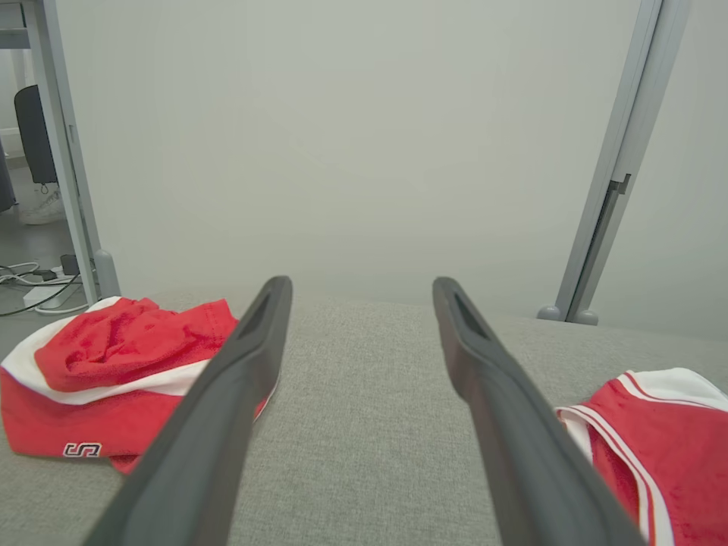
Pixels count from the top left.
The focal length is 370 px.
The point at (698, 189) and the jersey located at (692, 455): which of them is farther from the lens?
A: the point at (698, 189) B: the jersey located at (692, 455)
A
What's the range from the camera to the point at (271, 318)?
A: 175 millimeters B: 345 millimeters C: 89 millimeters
C
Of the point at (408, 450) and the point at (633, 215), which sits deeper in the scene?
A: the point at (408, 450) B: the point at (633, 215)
B
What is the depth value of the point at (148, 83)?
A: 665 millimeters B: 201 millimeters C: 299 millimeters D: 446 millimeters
A
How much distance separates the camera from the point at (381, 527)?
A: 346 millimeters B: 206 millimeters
B
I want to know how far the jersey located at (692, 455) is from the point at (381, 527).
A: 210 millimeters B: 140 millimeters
A
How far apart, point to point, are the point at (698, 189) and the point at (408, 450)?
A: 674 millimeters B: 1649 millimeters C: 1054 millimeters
A
